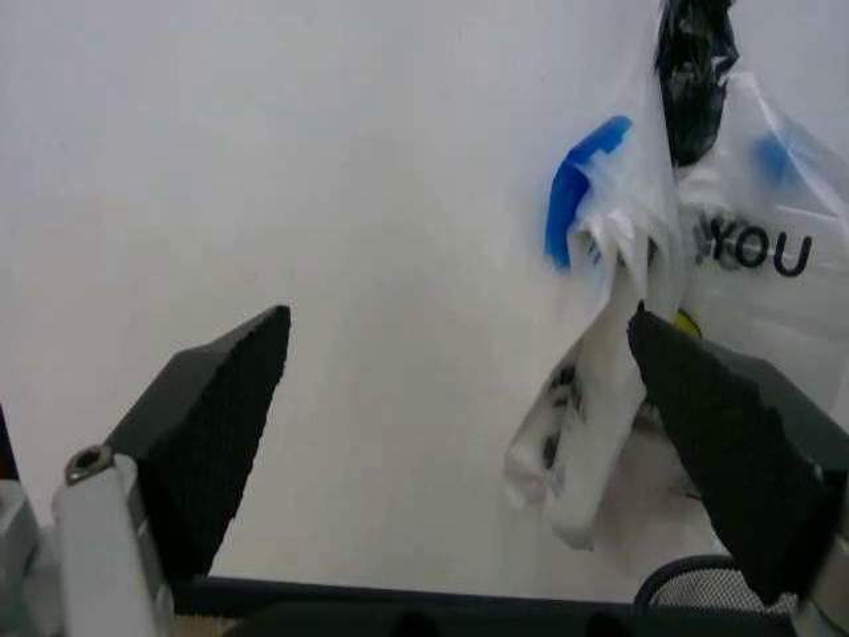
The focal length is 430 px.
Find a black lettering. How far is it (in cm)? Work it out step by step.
Pixel: (744, 251)
Opposite edges: (735, 246), (768, 246)
Apparent size = 768 - 735 = 33 px
True size: about 3.2 cm
Distance = focal length * true size / apparent size = 430 * 3.2 / 33 = 41.7 cm
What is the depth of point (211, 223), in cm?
48.4
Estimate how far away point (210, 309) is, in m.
0.508
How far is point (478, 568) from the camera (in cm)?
58.2
